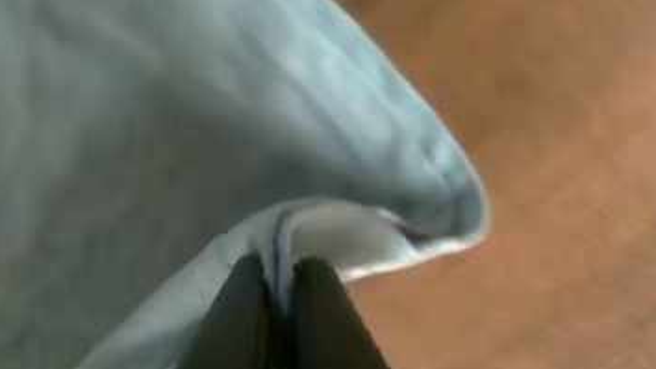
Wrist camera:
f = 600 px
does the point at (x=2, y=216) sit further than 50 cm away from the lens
No
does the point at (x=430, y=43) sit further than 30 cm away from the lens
No
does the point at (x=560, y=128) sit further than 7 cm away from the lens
Yes
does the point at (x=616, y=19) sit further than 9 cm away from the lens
Yes
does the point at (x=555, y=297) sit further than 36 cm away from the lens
No
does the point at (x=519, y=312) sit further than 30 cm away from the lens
No
